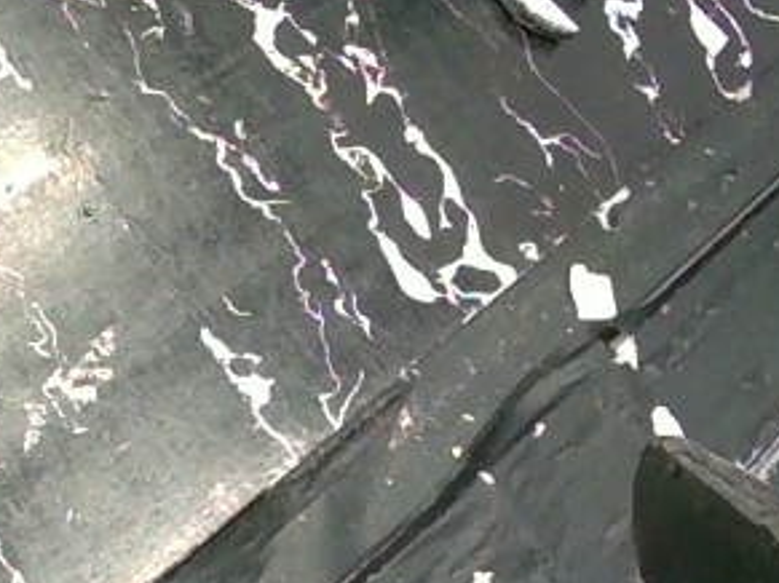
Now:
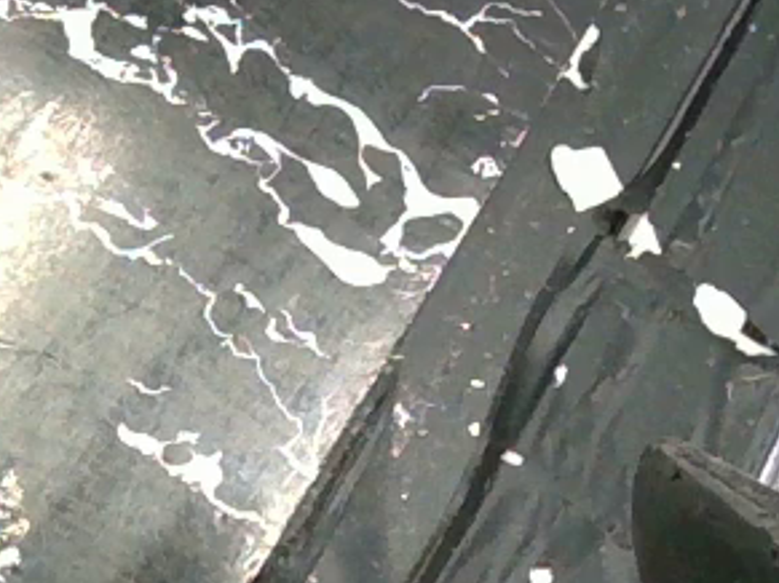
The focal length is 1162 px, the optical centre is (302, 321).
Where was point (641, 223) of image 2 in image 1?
[628, 341]
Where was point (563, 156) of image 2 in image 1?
[579, 273]
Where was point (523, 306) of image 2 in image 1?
[519, 373]
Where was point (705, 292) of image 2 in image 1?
[660, 412]
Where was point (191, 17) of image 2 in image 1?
[349, 51]
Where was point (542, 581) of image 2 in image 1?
[482, 582]
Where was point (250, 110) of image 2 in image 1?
[371, 136]
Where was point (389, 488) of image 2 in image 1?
[379, 471]
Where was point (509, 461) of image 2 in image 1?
[483, 479]
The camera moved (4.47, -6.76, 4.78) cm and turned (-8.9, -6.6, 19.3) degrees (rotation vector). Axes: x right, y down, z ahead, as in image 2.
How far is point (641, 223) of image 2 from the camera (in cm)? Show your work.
In image 1: (628, 341)
Lens distortion: small
With the camera's turn undone = (628, 341) rotated by (8.9, 6.6, -19.3) degrees = (739, 21)
Shift in y = 21 - 223 = -202 px
Pixels from centre = 21 - 321 = -300 px
Depth = (focal length * move down - pixels from centre * move ahead) / shift = (1162 * (-6.76) - (-300) * 4.78) / (-202) = (-7855.12 - (-1434)) / (-202) = -6421.12 / (-202) = 31.8 cm
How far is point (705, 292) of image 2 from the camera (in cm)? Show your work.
In image 1: (660, 412)
Lens distortion: small
With the camera's turn undone = (660, 412) rotated by (8.9, 6.6, -19.3) degrees = (794, 81)
Shift in y = 81 - 292 = -211 px
Pixels from centre = 81 - 321 = -240 px
Depth = (focal length * move down - pixels from centre * move ahead) / shift = (1162 * (-6.76) - (-240) * 4.78) / (-211) = (-7855.12 - (-1147.2)) / (-211) = -6707.92 / (-211) = 31.8 cm
